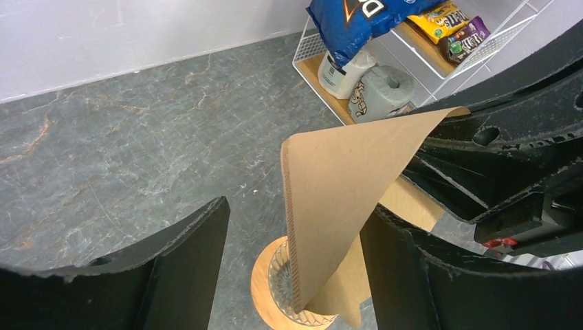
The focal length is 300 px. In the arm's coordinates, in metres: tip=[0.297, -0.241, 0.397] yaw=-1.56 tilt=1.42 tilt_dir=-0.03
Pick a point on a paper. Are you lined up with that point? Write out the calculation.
Paper: at (345, 161)
Spot straight below the gripper: (237, 296)
Error right in the image ≈ 0.015 m
Error up in the image ≈ 0.007 m
Image right, in the arm's axes = (cos(yaw), sin(yaw)) = (cos(-1.56), sin(-1.56)) = (0.011, -1.000)
Image up, in the arm's axes = (-sin(yaw), cos(yaw)) = (1.000, 0.011)
Move = error right · image right + error up · image up = 0.015 · (0.011, -1.000) + 0.007 · (1.000, 0.011) = (0.007, -0.015) m
Goal = tip + move = (0.297, -0.241) + (0.007, -0.015) = (0.304, -0.256) m
Length of the move = √(0.007² + (-0.015)²) = 0.017 m
Lined up (within 0.02 m)? 0.017 < 0.02, so yes
